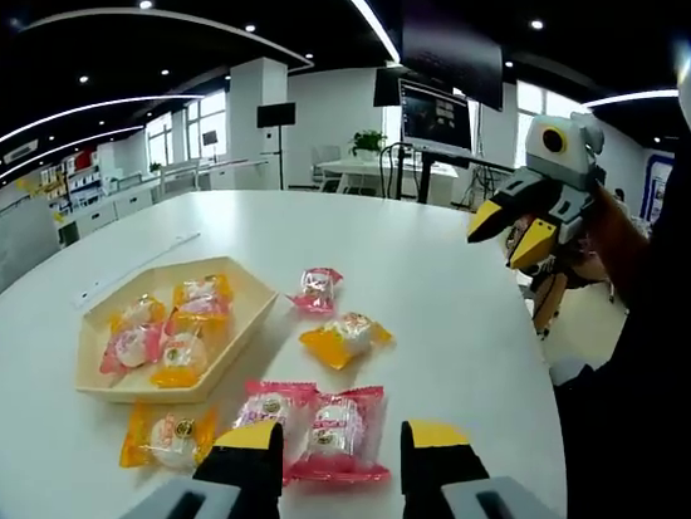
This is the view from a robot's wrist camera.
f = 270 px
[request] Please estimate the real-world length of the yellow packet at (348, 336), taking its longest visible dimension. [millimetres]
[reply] That's around 57mm.
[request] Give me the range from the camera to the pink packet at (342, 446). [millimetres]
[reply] The pink packet at (342, 446) sits about 123mm away.
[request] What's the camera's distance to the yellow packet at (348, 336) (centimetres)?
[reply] About 19.8cm.
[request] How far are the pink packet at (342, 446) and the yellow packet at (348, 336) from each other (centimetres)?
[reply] Somewhere around 9.0cm.
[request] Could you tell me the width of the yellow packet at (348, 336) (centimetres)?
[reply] I'd say 3.4cm.
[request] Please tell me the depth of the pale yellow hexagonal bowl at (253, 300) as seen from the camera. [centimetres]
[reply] 24.5cm, roughly.
